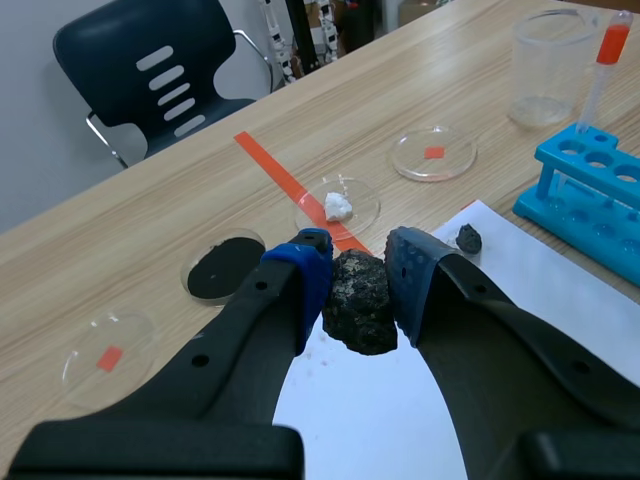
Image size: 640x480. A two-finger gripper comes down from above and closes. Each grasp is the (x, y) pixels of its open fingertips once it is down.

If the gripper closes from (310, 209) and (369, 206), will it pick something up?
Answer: Yes

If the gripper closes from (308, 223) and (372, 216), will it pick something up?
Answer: No

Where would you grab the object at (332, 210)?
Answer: [[317, 212], [362, 204]]

